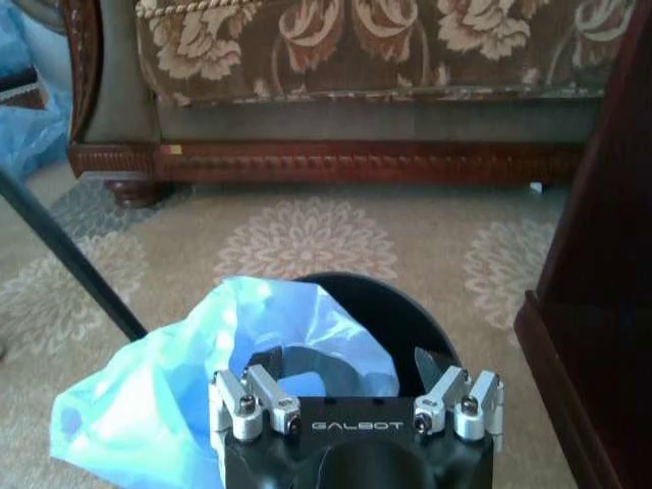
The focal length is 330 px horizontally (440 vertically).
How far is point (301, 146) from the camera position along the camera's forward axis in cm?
87.6

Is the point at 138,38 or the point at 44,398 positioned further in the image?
the point at 138,38

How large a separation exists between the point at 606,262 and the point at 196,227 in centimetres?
92.1

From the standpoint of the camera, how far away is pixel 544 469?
0.497 m

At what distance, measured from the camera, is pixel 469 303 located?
0.723 m

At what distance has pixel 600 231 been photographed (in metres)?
0.539

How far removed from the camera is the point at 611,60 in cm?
68.9

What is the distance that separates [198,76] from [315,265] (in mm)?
411

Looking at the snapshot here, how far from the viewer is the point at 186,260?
2.721 ft

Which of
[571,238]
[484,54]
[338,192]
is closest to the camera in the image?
[571,238]

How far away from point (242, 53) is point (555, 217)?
89.1cm

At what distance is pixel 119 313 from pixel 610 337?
30.10 inches

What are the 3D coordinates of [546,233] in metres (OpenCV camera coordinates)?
(0.581, -0.033, 0.879)

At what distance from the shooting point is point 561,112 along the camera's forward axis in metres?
0.814

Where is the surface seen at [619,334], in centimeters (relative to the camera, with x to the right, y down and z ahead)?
(49.5, 10.7, 55.9)

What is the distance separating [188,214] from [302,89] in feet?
1.507

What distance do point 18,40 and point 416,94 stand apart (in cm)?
135.3

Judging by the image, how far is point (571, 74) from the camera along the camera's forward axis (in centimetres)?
70.0

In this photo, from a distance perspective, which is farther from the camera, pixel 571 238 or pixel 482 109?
pixel 482 109

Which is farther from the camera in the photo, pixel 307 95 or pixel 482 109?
pixel 482 109

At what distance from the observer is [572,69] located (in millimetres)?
697

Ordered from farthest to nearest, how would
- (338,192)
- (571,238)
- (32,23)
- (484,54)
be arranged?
(32,23) → (338,192) → (484,54) → (571,238)

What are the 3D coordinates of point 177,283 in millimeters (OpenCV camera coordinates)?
(-354, 58, 774)
